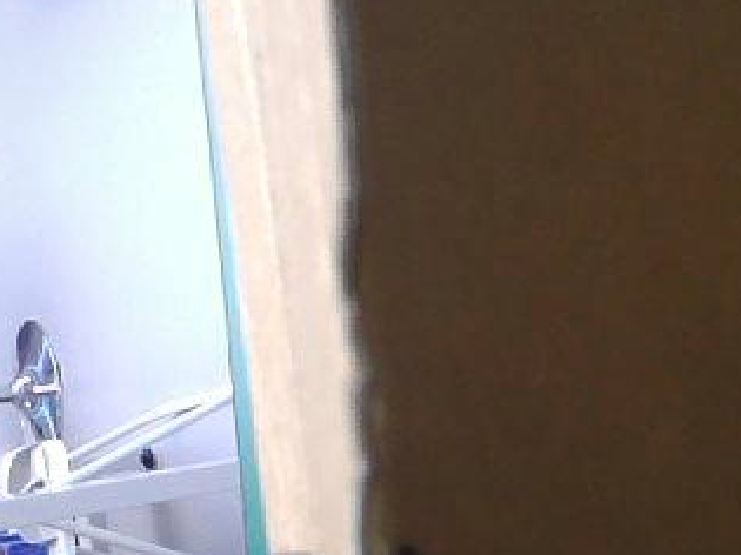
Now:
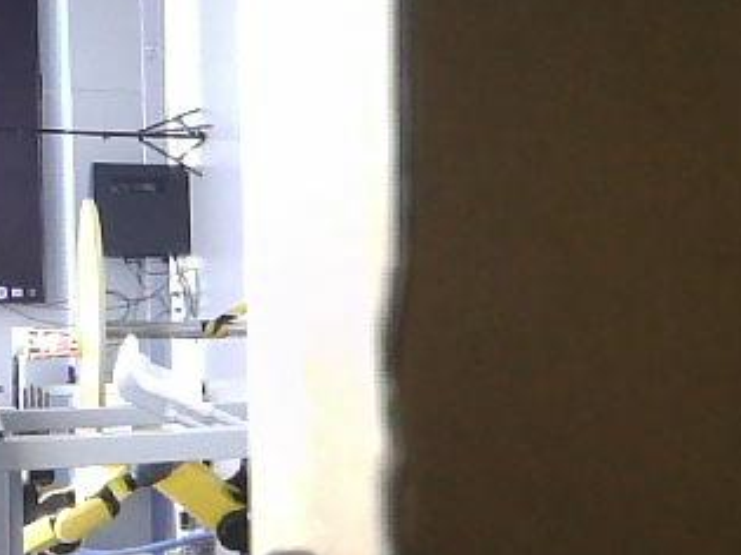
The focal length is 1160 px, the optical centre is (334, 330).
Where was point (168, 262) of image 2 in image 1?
out of view
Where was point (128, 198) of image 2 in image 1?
out of view
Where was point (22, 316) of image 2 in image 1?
out of view
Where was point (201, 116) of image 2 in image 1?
out of view
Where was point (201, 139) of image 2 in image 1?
out of view
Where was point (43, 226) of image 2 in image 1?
out of view
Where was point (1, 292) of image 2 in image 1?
out of view
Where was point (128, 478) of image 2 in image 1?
out of view
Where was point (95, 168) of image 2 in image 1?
out of view
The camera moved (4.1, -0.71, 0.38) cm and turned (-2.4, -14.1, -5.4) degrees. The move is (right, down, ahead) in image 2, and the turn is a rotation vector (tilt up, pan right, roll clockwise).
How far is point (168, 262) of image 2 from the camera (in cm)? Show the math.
Same point in image 1: out of view, so can't triangulate
Depth ≈ 553.0 cm
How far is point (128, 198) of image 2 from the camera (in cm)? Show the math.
Same point in image 1: out of view, so can't triangulate
Depth ≈ 546.2 cm
